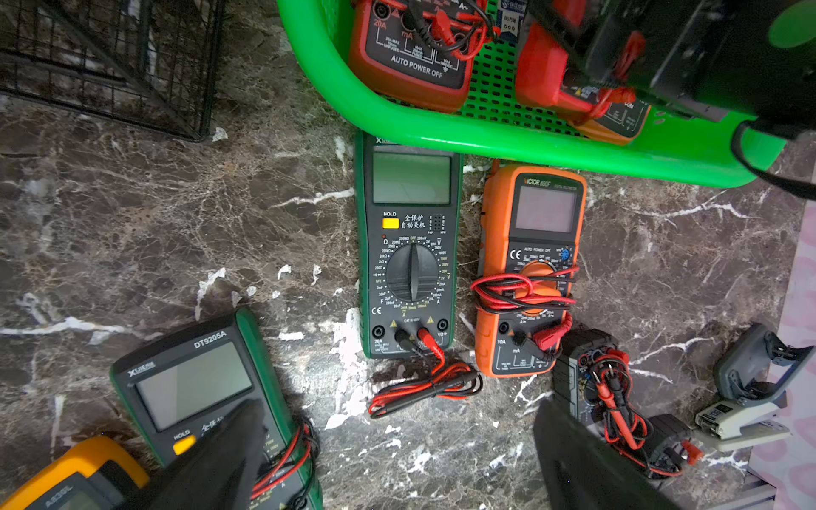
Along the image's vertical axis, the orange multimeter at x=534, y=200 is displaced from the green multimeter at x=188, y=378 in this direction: up.
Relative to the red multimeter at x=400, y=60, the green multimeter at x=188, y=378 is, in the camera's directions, 14.4 centimetres to the left, 19.6 centimetres down and 0.7 centimetres forward.
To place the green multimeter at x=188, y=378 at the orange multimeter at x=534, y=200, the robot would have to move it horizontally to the right in the image.
